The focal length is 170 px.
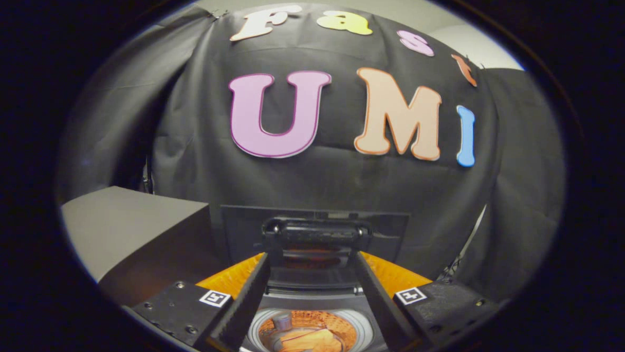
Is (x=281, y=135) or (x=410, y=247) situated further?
(x=410, y=247)

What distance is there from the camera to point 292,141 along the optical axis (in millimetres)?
454

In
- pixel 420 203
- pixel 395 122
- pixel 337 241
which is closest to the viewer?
pixel 337 241

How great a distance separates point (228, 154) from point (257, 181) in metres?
0.13

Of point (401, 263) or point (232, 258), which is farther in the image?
point (401, 263)

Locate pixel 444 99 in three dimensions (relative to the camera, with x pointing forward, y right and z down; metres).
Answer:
(0.439, 0.488, -0.340)

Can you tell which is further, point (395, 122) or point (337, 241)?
point (395, 122)

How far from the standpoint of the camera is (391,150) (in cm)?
46.0

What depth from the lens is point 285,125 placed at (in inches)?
17.77

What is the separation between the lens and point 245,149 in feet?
1.55

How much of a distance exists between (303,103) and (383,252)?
1.455 ft

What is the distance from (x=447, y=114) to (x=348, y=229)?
59.8 centimetres

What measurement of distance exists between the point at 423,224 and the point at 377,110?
48.7 centimetres

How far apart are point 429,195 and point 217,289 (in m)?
0.64

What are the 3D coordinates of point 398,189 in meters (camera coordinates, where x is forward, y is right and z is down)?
(0.493, 0.268, 0.046)

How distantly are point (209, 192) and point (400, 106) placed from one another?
0.67m

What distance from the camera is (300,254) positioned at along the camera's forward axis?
0.27m

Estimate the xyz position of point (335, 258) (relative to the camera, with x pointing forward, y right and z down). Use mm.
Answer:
(279, 41, 171)

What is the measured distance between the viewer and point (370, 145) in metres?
0.44

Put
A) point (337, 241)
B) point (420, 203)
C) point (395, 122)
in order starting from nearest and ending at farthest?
point (337, 241), point (395, 122), point (420, 203)

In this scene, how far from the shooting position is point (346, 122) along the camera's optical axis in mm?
438

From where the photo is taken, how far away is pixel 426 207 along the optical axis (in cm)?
51.7

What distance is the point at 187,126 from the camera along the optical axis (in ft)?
1.48
